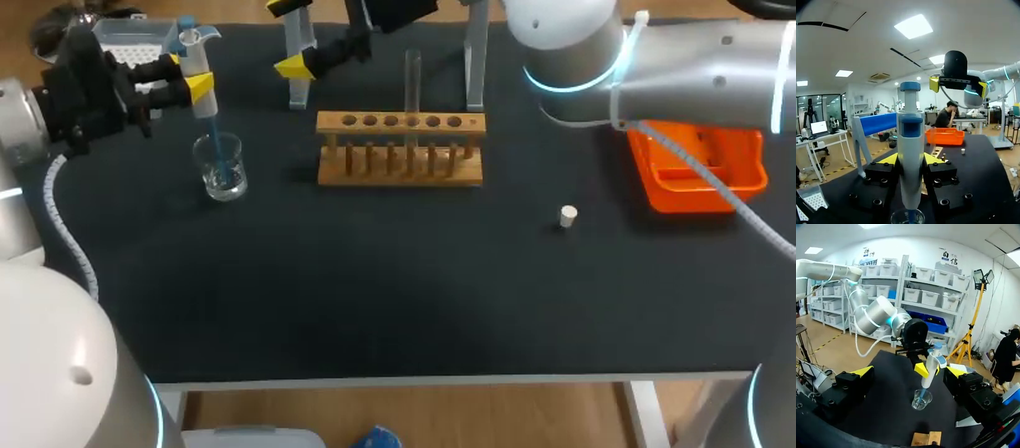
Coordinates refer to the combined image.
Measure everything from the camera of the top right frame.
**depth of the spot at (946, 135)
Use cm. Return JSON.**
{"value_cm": 63.7}

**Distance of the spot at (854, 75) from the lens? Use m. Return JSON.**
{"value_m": 3.495}

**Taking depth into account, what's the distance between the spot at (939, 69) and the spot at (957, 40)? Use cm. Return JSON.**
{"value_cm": 192.9}

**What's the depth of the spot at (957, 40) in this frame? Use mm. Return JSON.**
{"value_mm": 1781}

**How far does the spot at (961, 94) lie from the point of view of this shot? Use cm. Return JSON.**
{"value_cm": 477.7}

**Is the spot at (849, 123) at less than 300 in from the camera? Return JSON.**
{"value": true}

